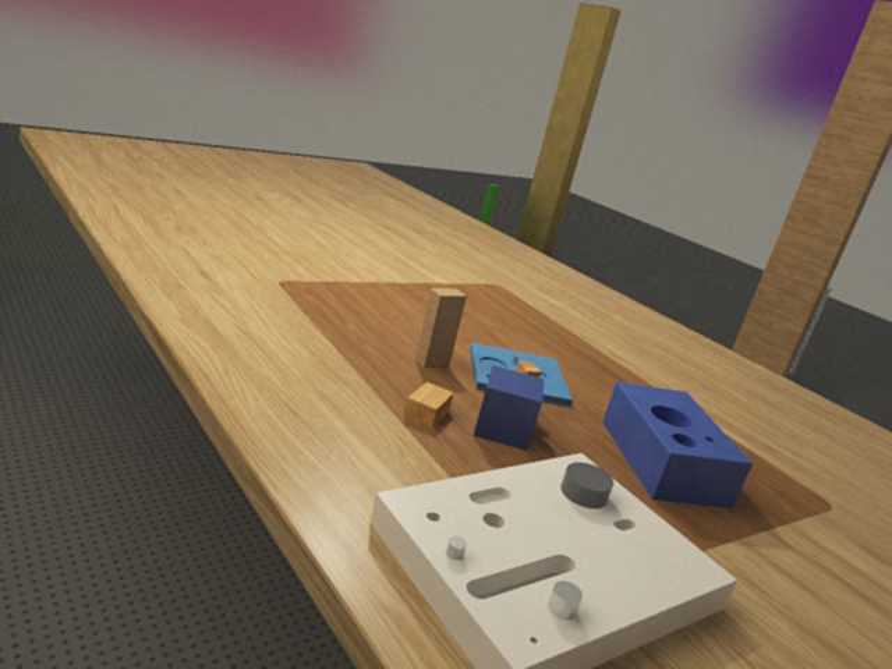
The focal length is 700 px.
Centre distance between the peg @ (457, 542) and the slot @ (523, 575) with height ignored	4.6 centimeters
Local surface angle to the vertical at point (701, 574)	90°
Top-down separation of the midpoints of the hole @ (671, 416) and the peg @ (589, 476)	16.5 centimeters
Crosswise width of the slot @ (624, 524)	1.1 centimeters
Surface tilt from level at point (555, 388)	0°
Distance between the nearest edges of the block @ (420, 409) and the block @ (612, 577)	10.4 centimeters
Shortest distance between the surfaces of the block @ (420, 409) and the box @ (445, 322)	7.4 centimeters
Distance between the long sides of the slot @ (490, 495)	1.5 centimeters
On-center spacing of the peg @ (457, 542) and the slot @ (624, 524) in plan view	15.0 centimeters
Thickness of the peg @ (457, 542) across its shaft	1.2 centimeters
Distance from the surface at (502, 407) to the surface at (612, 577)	20.7 centimeters
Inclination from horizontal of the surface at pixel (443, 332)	90°
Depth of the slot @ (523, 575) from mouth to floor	1.6 centimeters
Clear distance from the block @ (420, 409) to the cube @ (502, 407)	2.9 centimeters
